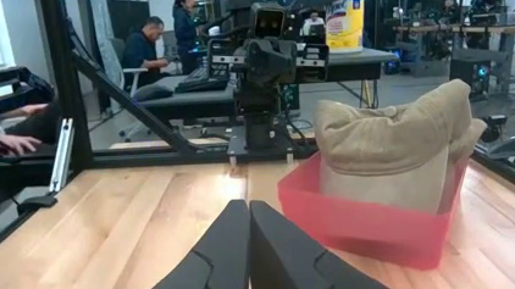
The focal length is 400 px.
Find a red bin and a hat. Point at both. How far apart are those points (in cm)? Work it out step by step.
Red bin: at (394, 234), depth ≈ 40.6 cm
Hat: at (387, 153), depth ≈ 46.4 cm
Offset in the image plane ≈ 8.6 cm
Depth offset = 46.4 - 40.6 = 5.8 cm
Total distance = √(offset in the image plane² + depth offset²) = √(8.6² + 5.8²) = 10.4 cm
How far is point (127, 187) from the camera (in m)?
0.703
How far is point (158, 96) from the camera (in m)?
1.188
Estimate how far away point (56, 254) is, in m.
0.500
